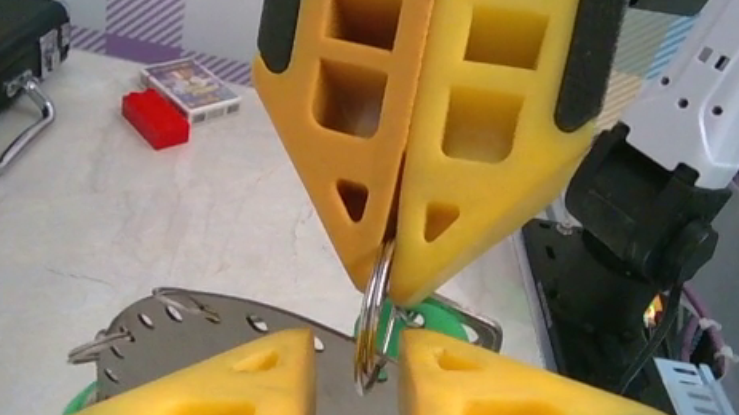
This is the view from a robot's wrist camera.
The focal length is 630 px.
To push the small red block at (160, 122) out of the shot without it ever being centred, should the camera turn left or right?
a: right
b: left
a: right
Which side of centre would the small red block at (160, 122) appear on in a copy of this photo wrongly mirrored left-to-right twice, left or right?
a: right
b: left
b: left
